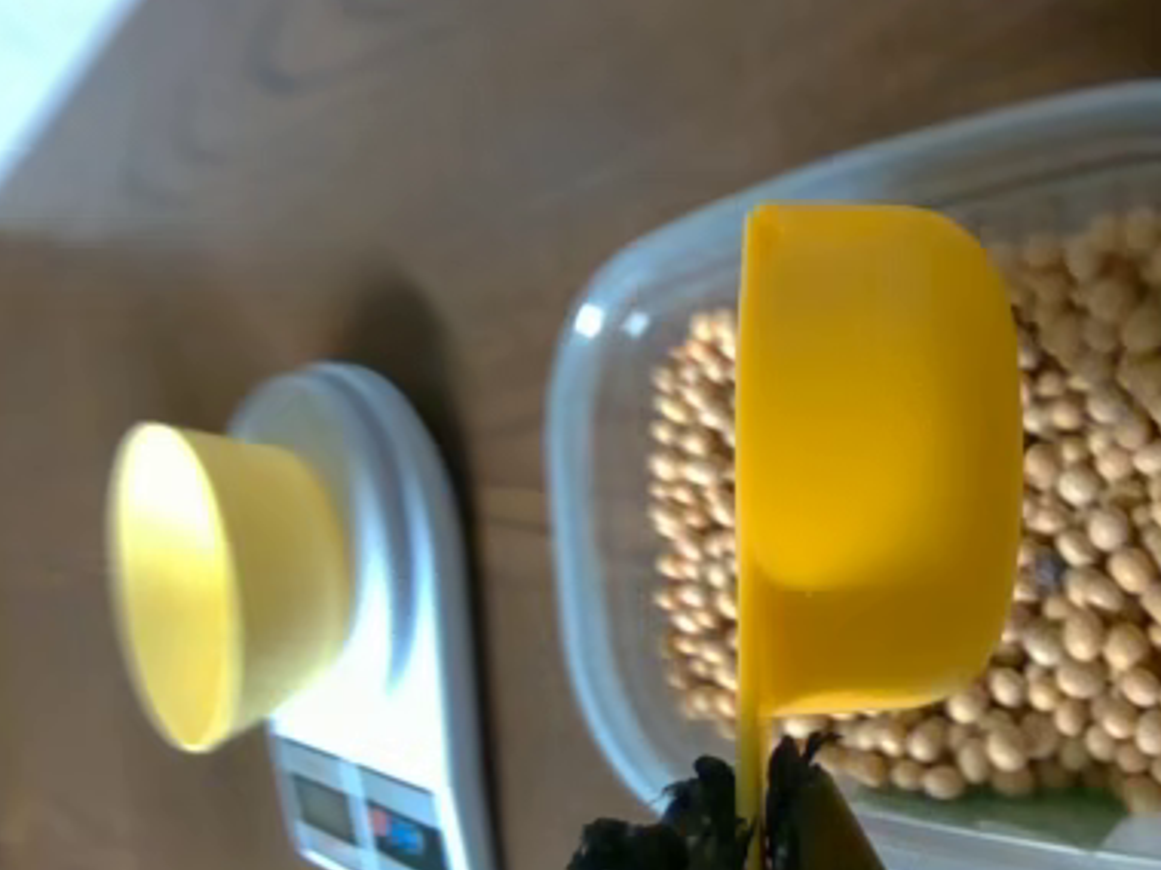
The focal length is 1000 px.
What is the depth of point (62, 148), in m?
0.700
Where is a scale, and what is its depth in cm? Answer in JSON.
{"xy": [378, 736], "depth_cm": 38.5}
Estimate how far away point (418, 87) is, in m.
0.372
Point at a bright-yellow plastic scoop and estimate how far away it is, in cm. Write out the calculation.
Location: (874, 353)
Edges: (877, 206), (877, 709)
Size in the image = 709 − 206 = 503 px
Actual size ≈ 5.6 cm
Depth = focal length × actual size ÷ size in the image = 1000 × 5.6 ÷ 503 = 11.1 cm
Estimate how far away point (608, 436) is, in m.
0.214
